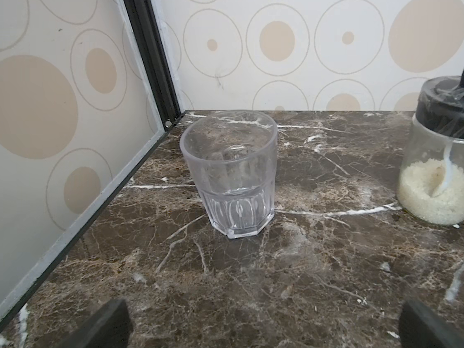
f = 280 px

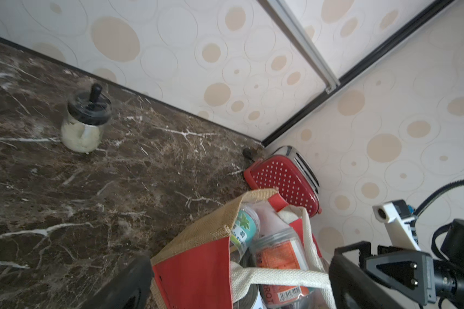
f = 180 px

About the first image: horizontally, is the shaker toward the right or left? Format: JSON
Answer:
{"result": "right"}
